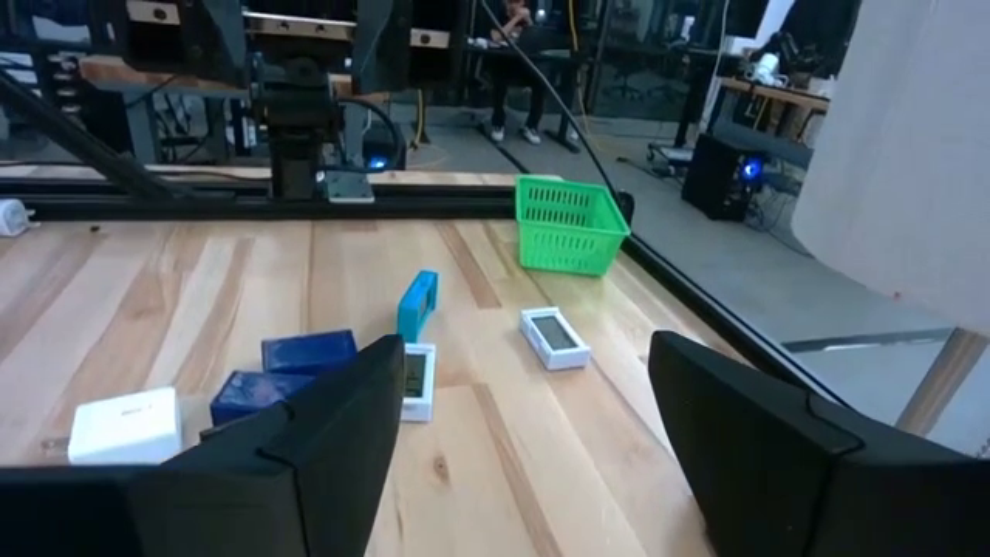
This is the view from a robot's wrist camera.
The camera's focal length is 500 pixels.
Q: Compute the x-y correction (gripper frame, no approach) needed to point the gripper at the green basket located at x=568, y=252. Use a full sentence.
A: To center the green basket located at x=568, y=252 on the tool axis, the gripper moves 0.067 metres to the right and 0.102 metres down.
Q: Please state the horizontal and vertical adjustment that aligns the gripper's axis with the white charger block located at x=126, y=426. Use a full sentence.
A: For a straight-on approach to the white charger block located at x=126, y=426, shift the end effector 0.198 metres to the left and 0.106 metres down.
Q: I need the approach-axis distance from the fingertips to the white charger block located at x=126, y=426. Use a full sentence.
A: To be level with the white charger block located at x=126, y=426, the gripper must still advance 0.115 metres.
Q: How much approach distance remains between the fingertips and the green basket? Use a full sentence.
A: To be level with the green basket, the gripper must still advance 0.392 metres.
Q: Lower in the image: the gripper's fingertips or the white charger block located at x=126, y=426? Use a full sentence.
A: The white charger block located at x=126, y=426 is lower in the image.
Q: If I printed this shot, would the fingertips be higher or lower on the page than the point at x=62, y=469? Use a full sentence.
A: The fingertips are higher in the shot.
